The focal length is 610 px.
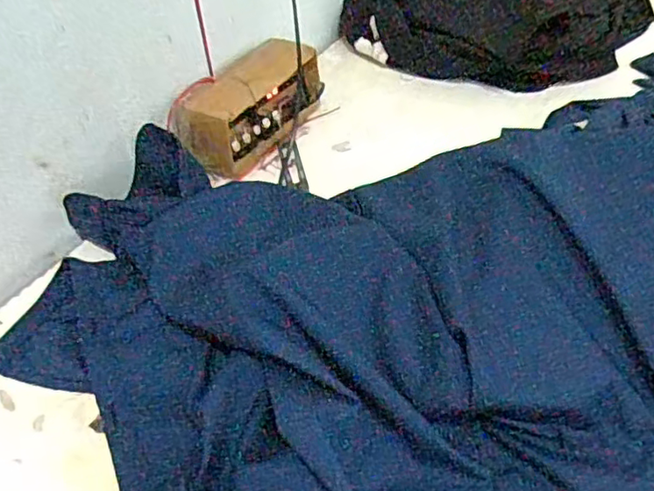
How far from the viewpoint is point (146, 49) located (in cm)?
60.3

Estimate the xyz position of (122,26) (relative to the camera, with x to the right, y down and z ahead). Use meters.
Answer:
(-0.193, -0.206, 0.573)

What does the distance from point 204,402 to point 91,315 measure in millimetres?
142

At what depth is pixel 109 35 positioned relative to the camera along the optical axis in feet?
1.84

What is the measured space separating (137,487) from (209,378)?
8.7 cm

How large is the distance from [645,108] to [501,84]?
0.20 metres

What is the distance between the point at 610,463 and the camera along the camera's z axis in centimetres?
38.8

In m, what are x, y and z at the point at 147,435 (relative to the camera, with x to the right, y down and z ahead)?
(-0.126, 0.133, 0.427)

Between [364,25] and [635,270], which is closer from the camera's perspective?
[635,270]

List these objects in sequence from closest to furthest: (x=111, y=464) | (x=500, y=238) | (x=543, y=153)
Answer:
(x=111, y=464), (x=500, y=238), (x=543, y=153)

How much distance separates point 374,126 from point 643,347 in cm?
40.3

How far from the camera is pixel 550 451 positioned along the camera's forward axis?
40.0cm

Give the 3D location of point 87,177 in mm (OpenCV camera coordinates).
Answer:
(-232, -66, 587)

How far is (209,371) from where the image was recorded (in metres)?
0.45

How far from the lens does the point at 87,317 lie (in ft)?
1.66

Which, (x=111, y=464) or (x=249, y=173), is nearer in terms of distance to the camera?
(x=111, y=464)

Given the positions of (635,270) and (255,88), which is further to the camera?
(255,88)

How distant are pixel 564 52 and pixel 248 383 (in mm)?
606

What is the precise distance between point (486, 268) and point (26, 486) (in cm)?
36.8

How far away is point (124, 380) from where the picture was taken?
461mm

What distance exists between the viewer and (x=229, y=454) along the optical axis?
401 millimetres

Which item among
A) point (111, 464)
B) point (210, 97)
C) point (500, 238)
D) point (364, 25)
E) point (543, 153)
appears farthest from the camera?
point (364, 25)

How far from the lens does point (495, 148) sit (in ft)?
1.83
